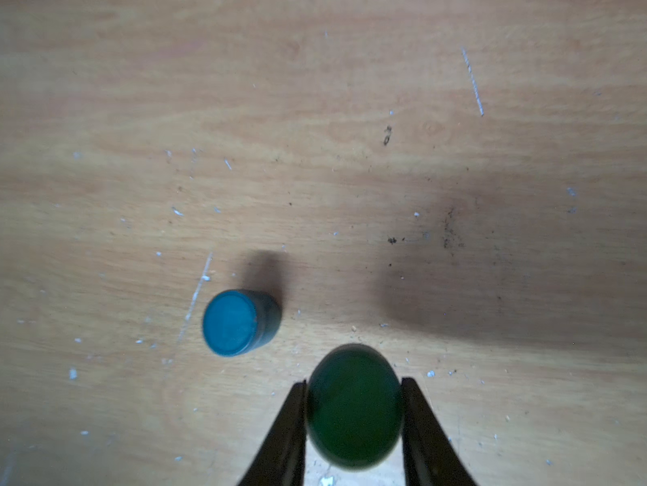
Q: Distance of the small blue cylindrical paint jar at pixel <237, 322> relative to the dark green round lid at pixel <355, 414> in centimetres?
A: 8.5 cm.
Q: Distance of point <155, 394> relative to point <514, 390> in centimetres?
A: 22.1 cm.
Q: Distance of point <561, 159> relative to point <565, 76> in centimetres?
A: 5.5 cm.
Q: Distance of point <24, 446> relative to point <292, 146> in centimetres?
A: 26.7 cm.
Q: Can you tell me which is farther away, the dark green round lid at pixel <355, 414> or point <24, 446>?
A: Point <24, 446>.
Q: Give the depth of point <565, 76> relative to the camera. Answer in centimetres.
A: 16.5 cm.
